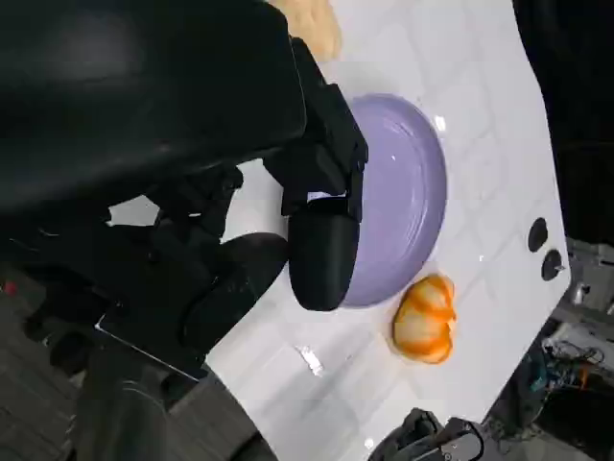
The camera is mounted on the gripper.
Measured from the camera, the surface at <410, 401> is forty-five centimetres away.
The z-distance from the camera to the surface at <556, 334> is one hundred fifty-one centimetres.
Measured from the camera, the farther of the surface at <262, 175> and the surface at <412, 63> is the surface at <412, 63>.
